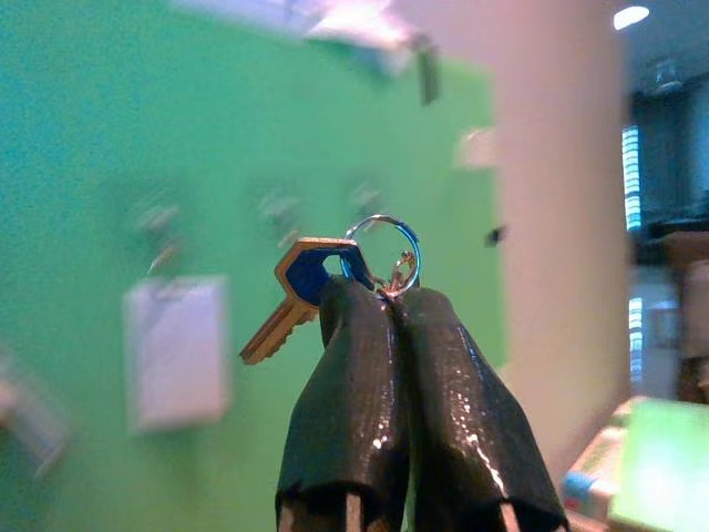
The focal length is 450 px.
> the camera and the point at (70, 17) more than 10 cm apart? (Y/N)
Y
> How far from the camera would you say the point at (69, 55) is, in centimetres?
17.7
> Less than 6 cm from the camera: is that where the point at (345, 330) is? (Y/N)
N
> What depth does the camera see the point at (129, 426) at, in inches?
7.5
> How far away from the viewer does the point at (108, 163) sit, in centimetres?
18.6
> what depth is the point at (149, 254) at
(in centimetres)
19.5
